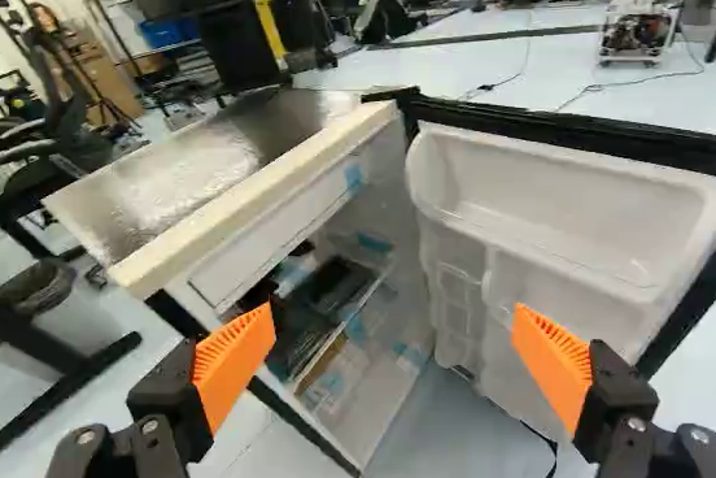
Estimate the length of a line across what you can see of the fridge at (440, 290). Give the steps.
Physical size ~ 76.6 cm
Endpoints: (78, 237), (693, 328)
Apparent size = sqrt((693 - 78)**2 + (328 - 237)**2) = 622 px
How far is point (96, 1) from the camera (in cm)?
278.4
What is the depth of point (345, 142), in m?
0.437
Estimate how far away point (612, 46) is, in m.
2.530
